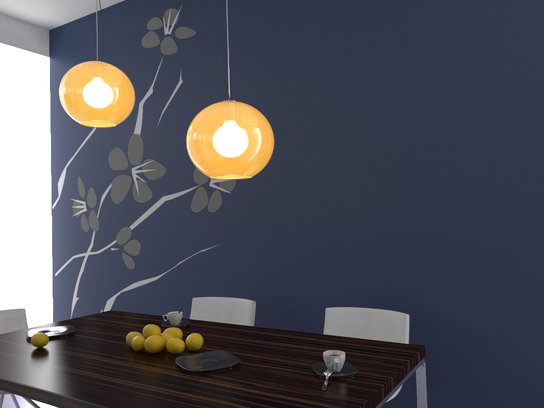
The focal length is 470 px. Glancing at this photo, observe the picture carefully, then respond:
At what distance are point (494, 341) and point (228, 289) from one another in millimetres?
1969

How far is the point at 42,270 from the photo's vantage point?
530 centimetres

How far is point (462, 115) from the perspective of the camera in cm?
289

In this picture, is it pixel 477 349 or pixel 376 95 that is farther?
pixel 376 95

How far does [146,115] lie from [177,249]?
1.28m

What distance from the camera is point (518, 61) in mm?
2733

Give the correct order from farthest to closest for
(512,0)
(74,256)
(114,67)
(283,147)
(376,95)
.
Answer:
(74,256)
(283,147)
(376,95)
(512,0)
(114,67)

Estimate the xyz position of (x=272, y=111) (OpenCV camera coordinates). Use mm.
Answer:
(2, -708, 3620)

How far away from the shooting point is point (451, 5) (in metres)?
2.94

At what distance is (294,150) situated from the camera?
351cm

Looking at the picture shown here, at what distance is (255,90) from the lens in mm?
3707

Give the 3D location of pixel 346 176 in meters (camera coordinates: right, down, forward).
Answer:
(0.52, -0.19, 3.29)

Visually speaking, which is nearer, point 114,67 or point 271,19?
point 114,67

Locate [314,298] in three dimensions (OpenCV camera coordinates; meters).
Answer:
(0.31, 0.69, 3.41)

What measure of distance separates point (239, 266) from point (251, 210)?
466 millimetres

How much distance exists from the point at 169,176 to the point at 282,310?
1.58 m

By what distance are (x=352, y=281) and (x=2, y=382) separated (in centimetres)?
216

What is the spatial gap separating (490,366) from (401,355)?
122 centimetres

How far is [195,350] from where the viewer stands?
2.06 m

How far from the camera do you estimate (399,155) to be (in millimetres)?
3093

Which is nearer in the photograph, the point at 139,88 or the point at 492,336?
the point at 492,336

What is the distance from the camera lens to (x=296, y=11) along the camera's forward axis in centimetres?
352

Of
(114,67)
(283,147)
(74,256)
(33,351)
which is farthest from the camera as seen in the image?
(74,256)
